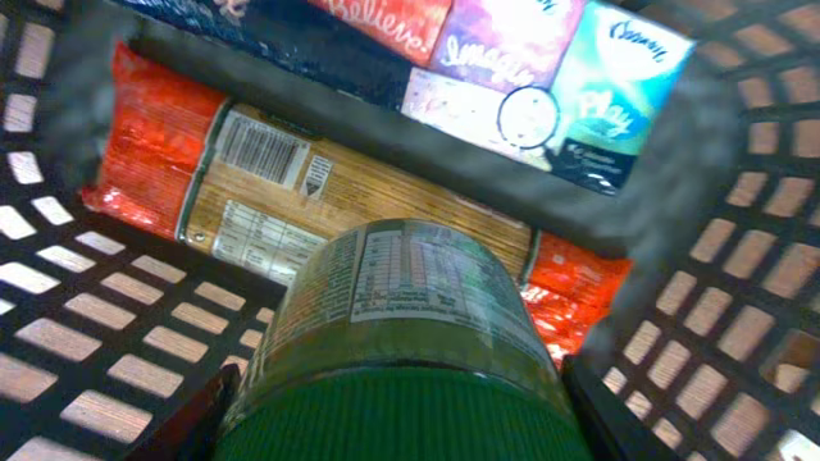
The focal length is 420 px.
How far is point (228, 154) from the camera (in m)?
0.21
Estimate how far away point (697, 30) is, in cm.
19.6
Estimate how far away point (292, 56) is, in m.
0.18
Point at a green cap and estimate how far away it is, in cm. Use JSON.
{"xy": [377, 414], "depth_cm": 5.6}
